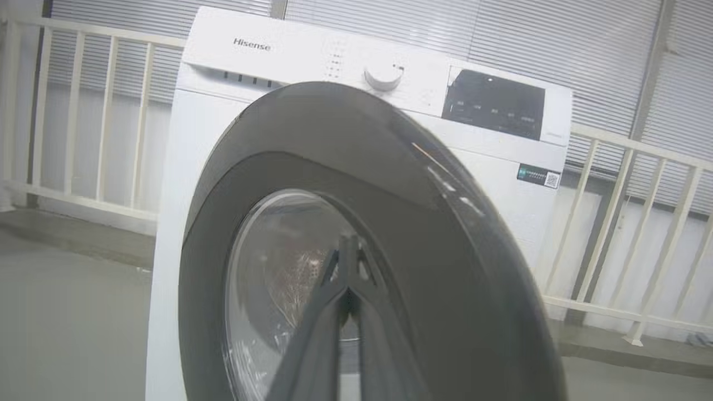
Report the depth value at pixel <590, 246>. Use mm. 1263 millimeters
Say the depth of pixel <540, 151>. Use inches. 15.8 inches
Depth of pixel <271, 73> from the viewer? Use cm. 38.9 centimeters
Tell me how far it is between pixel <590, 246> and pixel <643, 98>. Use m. 0.671 meters
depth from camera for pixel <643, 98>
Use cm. 101.1 centimeters
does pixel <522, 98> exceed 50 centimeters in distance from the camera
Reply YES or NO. NO
